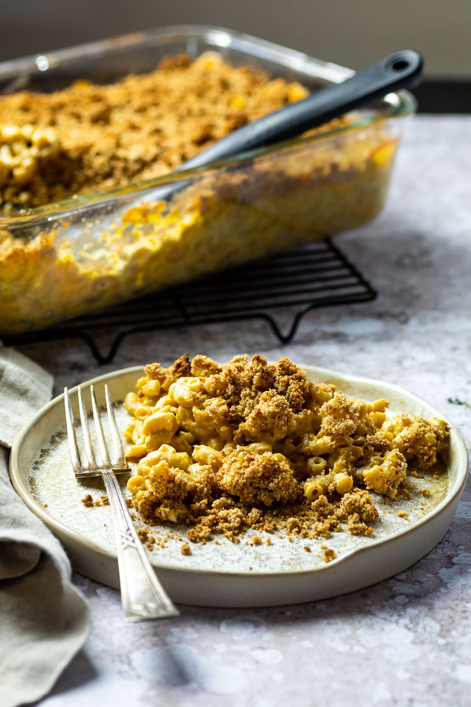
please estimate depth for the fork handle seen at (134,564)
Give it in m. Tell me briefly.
0.491 metres.
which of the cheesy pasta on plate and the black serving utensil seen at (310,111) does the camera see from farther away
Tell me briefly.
That's the black serving utensil.
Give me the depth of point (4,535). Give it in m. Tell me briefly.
The depth is 0.502 metres.
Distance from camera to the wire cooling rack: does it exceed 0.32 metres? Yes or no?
Yes.
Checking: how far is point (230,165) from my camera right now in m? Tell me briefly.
Maybe 0.718 metres.
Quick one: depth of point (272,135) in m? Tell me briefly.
The depth is 0.729 metres.
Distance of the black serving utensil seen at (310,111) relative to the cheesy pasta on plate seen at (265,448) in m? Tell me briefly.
I'd say 0.266 metres.
